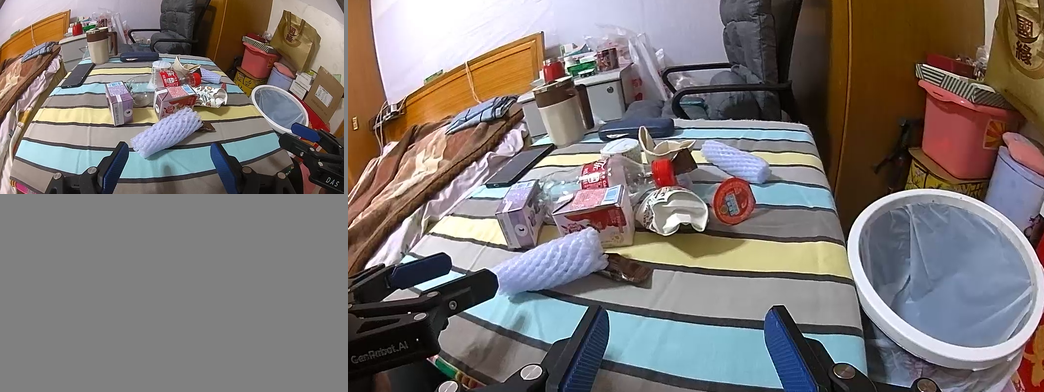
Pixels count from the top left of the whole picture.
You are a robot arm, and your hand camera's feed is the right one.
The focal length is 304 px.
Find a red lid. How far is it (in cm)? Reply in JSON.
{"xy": [733, 208], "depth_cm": 30.1}
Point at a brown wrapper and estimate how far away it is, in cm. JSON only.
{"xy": [627, 269], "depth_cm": 26.6}
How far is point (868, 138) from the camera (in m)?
0.683
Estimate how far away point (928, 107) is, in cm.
55.0
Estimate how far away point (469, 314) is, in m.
0.239
